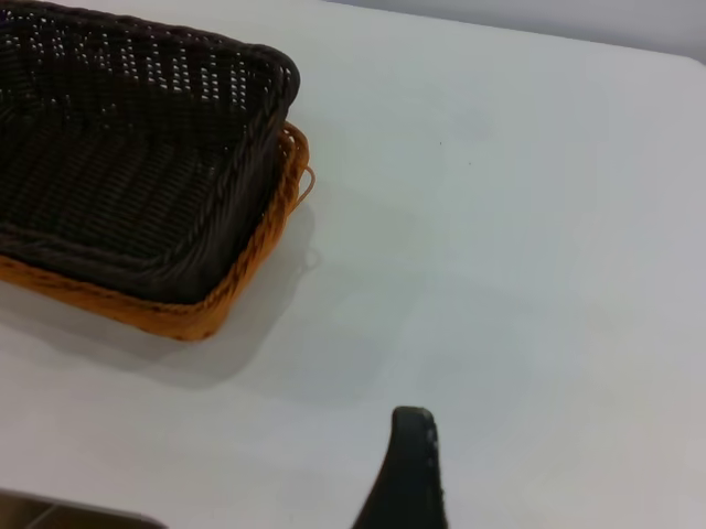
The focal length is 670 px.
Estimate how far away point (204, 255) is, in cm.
40.4
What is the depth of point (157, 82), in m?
0.546
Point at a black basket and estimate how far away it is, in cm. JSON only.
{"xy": [121, 165], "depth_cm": 58.5}
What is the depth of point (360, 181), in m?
0.619
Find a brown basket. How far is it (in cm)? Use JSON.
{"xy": [232, 292], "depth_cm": 45.9}
